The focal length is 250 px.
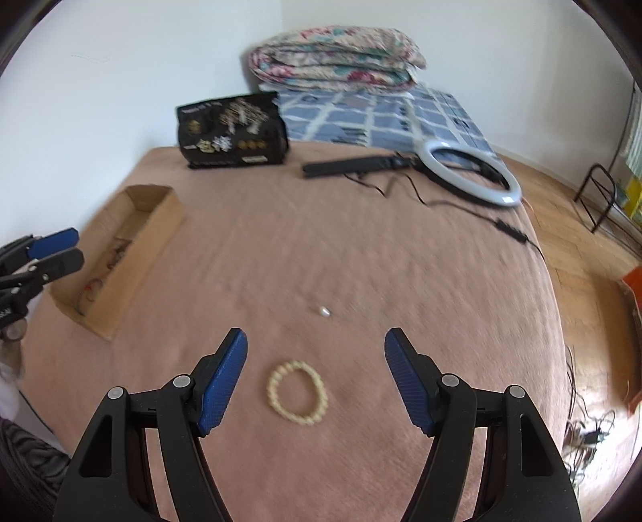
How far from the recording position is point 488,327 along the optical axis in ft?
0.78

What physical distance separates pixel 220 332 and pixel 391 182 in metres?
0.36

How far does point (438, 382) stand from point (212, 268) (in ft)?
0.99

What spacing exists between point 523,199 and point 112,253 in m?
0.83

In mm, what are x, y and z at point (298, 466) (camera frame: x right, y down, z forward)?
(-16, 182, 171)

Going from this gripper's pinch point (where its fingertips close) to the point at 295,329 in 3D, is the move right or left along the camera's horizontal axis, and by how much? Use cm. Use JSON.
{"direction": "left", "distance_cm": 2.3}

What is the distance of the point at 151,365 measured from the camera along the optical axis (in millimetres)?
229

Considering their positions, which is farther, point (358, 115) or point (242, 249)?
point (358, 115)

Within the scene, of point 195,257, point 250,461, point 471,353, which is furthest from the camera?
point 195,257

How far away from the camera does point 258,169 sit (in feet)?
1.48

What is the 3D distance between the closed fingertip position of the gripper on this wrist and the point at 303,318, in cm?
13.6

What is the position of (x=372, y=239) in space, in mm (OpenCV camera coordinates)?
(76, -37, 327)

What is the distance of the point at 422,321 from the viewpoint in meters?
0.25

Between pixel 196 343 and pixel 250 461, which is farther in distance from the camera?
pixel 196 343

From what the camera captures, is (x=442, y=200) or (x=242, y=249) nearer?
(x=242, y=249)

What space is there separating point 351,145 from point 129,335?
1.751ft

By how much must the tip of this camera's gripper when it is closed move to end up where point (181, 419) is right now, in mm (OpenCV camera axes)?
(-40, 8, -75)

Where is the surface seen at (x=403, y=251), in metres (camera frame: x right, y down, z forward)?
(0.115, -0.020, 0.312)

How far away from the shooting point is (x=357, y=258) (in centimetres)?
30.9

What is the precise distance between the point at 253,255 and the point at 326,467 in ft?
0.86

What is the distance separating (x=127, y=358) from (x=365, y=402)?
0.29m

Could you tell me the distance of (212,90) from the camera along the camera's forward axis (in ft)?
2.35

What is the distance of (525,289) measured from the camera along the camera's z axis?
260mm

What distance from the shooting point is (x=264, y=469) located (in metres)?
0.17

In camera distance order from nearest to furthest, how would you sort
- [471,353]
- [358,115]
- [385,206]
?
[471,353] < [385,206] < [358,115]

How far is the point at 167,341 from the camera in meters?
0.25

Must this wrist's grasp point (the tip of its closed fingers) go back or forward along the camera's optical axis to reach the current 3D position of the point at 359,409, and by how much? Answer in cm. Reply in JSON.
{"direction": "forward", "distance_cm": 7.4}
